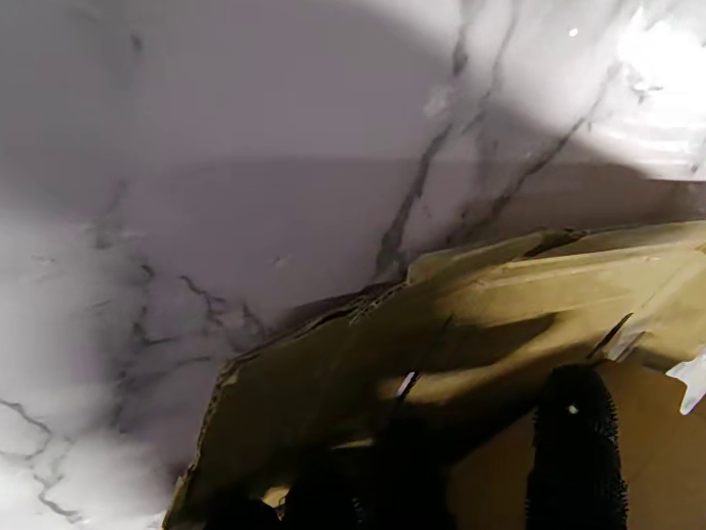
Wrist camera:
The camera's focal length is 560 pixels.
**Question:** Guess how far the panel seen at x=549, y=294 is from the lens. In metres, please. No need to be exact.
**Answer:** I'd estimate 0.12 metres.

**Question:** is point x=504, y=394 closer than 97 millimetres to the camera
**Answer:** no

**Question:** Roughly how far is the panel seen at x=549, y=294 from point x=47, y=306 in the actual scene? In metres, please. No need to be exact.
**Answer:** Looks like 0.09 metres.

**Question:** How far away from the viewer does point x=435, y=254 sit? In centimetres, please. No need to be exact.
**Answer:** I'd estimate 11 centimetres.

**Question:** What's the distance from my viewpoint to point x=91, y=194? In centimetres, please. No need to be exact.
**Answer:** Depth: 7 centimetres.

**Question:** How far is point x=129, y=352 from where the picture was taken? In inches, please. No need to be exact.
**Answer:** I'd estimate 4 inches.

